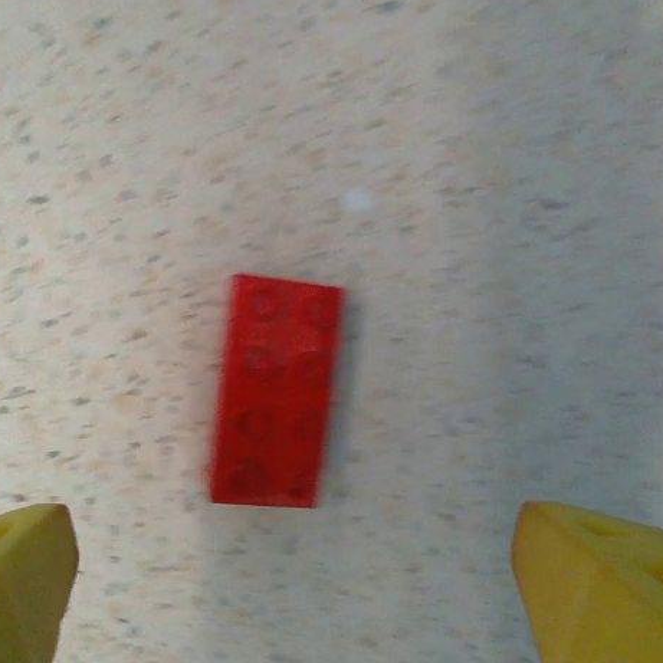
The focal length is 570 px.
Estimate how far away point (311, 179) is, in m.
0.176
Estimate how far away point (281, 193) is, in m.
0.174
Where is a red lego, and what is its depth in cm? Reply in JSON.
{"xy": [285, 324], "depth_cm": 15.5}
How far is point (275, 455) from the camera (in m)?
0.156
